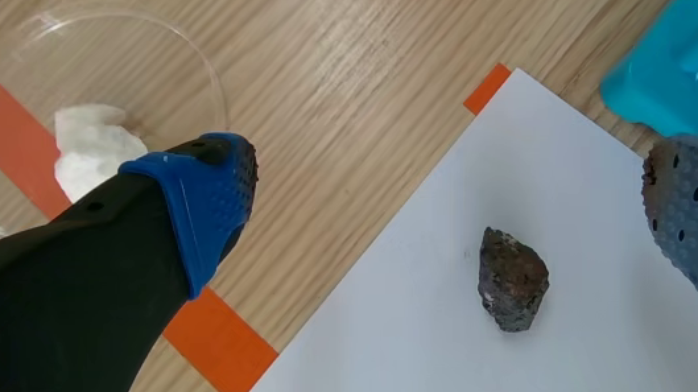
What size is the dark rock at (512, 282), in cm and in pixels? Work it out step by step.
Actual size ≈ 2.7 cm
Endpoints: (510, 332), (515, 238)
Size in pixels = √((515 − 510)² + (332 − 238)²) = 94 px
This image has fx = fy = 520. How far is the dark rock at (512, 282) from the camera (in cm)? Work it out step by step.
Distance from the camera = focal length × actual size / size in pixels = 520 × 2.7 / 94 = 14.9 cm
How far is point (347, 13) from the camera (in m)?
0.18
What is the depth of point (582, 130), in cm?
16.6
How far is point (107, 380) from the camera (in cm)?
7.7
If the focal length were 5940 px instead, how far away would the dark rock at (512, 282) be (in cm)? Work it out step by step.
Distance from the camera = focal length × actual size / size in pixels = 5940 × 2.7 / 94 = 170.6 cm
